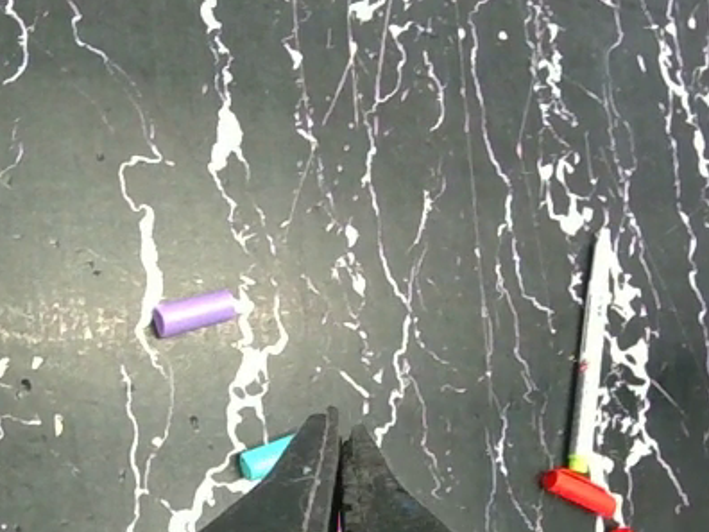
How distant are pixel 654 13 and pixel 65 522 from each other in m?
0.423

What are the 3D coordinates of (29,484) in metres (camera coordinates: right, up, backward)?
(-0.116, -0.078, -0.267)

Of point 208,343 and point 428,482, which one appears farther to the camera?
point 428,482

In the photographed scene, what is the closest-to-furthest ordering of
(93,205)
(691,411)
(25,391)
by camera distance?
(25,391), (93,205), (691,411)

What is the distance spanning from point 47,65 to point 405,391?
198mm

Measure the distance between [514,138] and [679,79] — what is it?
141 mm

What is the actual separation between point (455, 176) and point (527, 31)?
0.325 feet

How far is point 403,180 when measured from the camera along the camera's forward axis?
0.366 m

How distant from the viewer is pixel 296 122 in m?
0.345

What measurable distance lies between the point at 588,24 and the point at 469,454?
251 millimetres

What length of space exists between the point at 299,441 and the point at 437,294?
248mm

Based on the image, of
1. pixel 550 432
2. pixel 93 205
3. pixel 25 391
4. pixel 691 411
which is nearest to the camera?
pixel 25 391

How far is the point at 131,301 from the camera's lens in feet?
0.974

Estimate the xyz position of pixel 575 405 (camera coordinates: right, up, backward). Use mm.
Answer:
(113, -71, -390)

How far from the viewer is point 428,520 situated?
90mm

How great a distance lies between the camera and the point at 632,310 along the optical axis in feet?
1.390

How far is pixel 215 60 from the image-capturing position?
33.2cm

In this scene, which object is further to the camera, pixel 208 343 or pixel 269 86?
pixel 269 86

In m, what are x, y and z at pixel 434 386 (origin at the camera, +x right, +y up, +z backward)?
(0.037, -0.056, -0.354)

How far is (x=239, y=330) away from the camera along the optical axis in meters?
0.315

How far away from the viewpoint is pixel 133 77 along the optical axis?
314 millimetres

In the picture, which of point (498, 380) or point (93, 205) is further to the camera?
point (498, 380)

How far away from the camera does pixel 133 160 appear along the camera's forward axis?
0.308m
